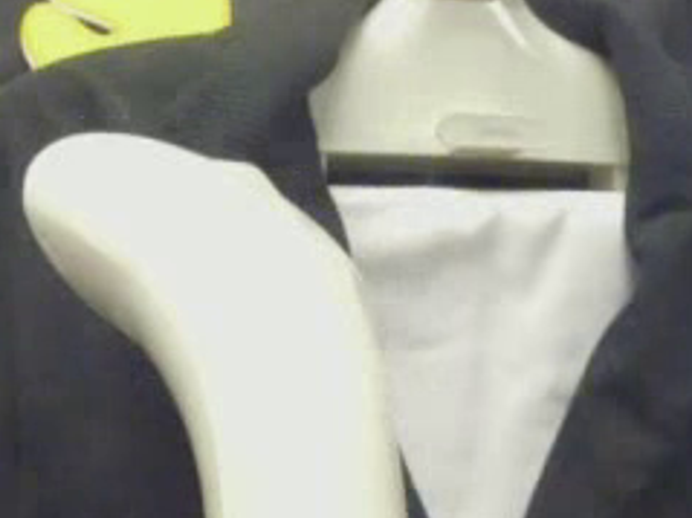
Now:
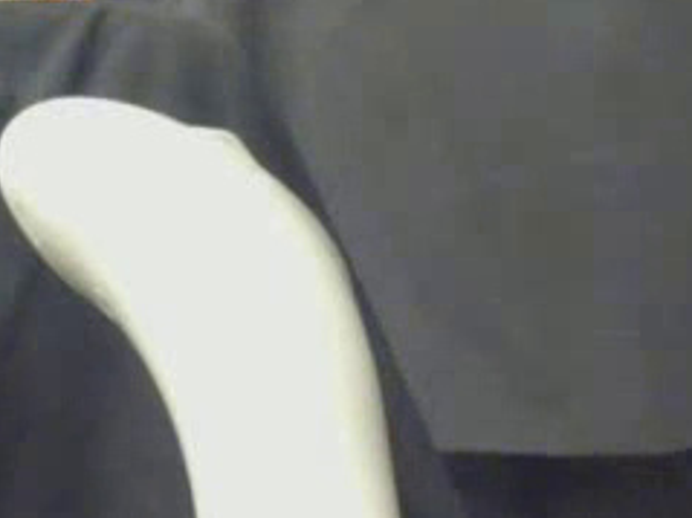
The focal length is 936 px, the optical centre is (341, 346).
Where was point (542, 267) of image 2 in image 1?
out of view
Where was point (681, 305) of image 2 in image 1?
out of view
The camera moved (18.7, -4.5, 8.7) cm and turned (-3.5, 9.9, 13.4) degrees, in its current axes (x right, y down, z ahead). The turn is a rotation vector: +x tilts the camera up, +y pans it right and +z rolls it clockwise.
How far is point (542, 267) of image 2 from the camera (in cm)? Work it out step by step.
In image 1: out of view, so can't triangulate
Depth by eye: about 57.2 cm
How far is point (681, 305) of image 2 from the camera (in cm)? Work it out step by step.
In image 1: out of view, so can't triangulate
Depth by eye: about 48.0 cm
